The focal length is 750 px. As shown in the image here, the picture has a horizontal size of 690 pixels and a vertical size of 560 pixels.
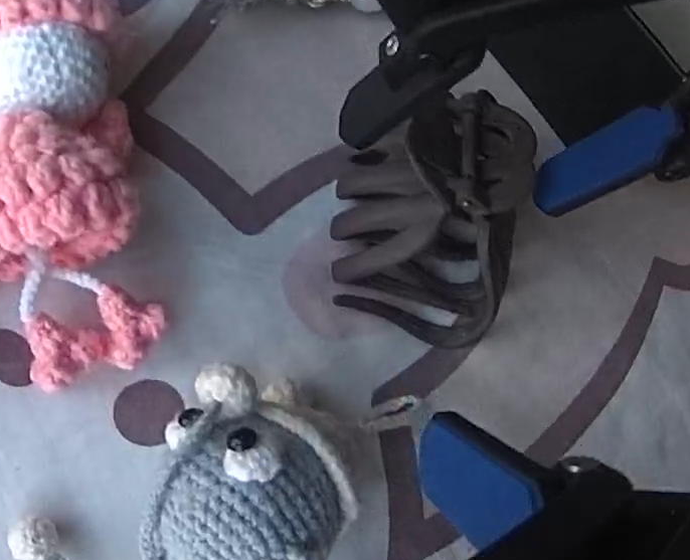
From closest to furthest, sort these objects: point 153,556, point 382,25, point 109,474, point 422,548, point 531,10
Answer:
point 531,10 < point 153,556 < point 109,474 < point 422,548 < point 382,25

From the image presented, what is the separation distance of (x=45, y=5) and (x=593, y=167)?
0.17 meters

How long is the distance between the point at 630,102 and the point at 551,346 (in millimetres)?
94

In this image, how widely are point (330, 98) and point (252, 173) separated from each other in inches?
1.81

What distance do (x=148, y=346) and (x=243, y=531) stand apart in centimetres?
6.5

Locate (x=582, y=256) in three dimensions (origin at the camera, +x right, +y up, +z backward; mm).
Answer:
(94, 8, -285)

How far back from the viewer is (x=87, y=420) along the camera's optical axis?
0.688ft

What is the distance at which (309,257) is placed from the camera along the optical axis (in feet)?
0.81

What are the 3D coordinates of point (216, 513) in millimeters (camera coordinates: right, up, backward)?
(-29, -55, -169)

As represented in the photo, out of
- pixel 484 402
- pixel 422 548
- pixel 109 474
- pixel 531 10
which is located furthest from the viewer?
pixel 484 402

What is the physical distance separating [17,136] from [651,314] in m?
0.24

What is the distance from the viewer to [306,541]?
176 millimetres

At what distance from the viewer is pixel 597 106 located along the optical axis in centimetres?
27.6

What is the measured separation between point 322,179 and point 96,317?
9.4cm

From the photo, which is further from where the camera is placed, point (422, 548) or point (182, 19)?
point (182, 19)

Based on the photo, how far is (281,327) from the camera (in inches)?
9.33

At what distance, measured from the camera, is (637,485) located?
0.26 m

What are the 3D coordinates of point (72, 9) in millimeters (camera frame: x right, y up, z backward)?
(-78, 81, -201)

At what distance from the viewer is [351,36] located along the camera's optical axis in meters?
0.29

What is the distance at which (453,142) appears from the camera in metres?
0.23

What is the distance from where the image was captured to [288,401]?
0.710ft

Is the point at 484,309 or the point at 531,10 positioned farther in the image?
the point at 484,309

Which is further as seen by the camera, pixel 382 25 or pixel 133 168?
pixel 382 25
